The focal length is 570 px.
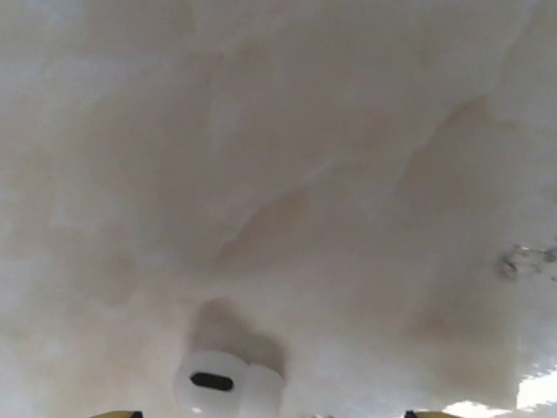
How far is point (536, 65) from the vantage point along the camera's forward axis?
98 millimetres

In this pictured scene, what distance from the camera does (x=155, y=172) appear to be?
4.53 inches

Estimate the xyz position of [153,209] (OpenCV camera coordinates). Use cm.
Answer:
(-2.6, 0.0, 11.7)

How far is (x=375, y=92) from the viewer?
0.104 m

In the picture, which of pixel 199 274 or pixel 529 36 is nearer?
pixel 529 36

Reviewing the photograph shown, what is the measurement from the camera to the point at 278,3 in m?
0.104

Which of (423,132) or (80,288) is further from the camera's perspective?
(80,288)

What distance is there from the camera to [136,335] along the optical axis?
0.123 meters

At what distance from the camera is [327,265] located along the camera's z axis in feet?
0.367

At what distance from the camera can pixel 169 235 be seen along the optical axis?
117 mm

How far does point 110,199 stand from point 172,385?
1.71 inches

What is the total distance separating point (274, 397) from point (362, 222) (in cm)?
4.3

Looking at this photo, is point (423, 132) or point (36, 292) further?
point (36, 292)

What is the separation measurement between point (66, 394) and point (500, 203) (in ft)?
0.343

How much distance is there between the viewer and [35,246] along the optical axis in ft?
0.407

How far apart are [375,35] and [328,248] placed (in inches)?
1.60

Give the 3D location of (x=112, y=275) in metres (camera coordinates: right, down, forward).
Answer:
(-0.036, 0.015, 0.122)
